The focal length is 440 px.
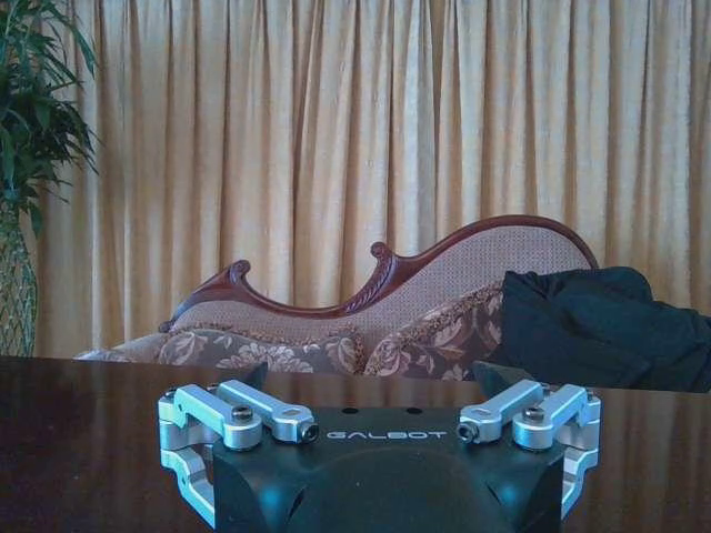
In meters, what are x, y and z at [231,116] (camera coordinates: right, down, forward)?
(-0.623, -0.804, 2.270)

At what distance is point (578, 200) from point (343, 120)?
1206mm

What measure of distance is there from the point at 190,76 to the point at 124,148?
0.528 meters

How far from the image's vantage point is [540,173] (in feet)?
6.893

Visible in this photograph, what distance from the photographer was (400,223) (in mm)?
2146

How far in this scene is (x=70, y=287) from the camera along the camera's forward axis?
2425mm

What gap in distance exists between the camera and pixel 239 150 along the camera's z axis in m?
2.273

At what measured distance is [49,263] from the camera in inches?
95.83

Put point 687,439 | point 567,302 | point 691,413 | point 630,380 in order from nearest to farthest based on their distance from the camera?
1. point 687,439
2. point 691,413
3. point 630,380
4. point 567,302

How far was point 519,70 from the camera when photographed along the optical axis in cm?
209.1

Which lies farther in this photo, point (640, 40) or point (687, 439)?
point (640, 40)

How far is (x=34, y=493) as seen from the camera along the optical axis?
0.831 ft

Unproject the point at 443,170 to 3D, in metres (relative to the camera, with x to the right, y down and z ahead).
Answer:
(0.461, -0.490, 2.152)

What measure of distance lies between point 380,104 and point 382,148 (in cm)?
21.7

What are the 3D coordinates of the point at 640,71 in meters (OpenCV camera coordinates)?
(1.354, -0.926, 2.015)

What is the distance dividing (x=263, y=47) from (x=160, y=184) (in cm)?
90.4

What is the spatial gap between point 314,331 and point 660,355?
106.5 centimetres

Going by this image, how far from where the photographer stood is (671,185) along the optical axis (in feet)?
6.562

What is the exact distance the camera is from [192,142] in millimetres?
2292

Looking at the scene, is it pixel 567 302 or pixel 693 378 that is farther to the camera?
pixel 567 302

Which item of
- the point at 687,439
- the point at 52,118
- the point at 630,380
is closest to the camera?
the point at 687,439

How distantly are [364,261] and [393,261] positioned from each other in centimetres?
53.7

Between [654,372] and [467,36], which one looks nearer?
[654,372]
